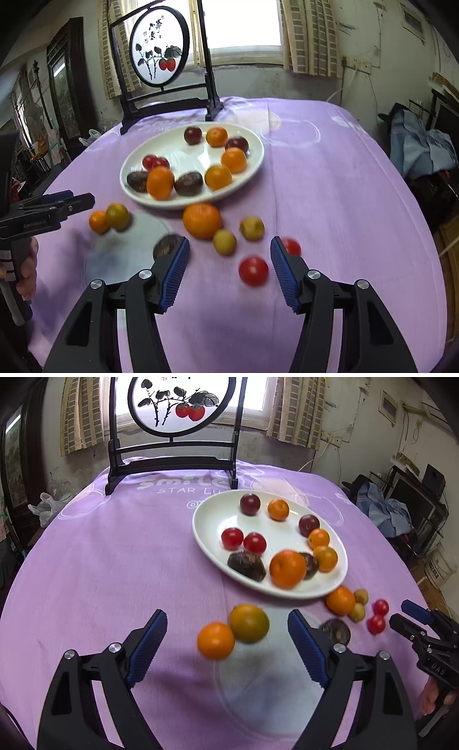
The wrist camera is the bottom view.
Tell me how far into the scene the white plate seen at (212, 512) sits, measured from the camera.
A: 11.3 inches
B: 7.3 inches
Answer: A: 11.3 inches
More than 13 inches between the camera and the surface at (155, 438)?
A: No
B: Yes
Answer: B: Yes
What's the camera's distance to the surface at (308, 647)?
A: 6.6 inches
B: 3.2 inches
C: 4.6 inches
D: 9.6 inches
Answer: B: 3.2 inches
what is distance of the greenish-orange fruit seen at (249, 623) to the camera
A: 6.1 inches
B: 13.8 inches
C: 9.2 inches
Answer: A: 6.1 inches
Does the surface at (174, 632) or the surface at (117, 487) sit farther from the camera?
A: the surface at (117, 487)
B: the surface at (174, 632)
Answer: A: the surface at (117, 487)
How far from the camera would you say the surface at (172, 527) is?
A: 7.8 inches
B: 11.1 inches
Answer: B: 11.1 inches
Taking depth into account, what's the distance between the white plate seen at (212, 512) and the surface at (155, 438)?
A: 23.8 inches
B: 36.6 inches
C: 56.1 inches
D: 86.2 inches
Answer: B: 36.6 inches
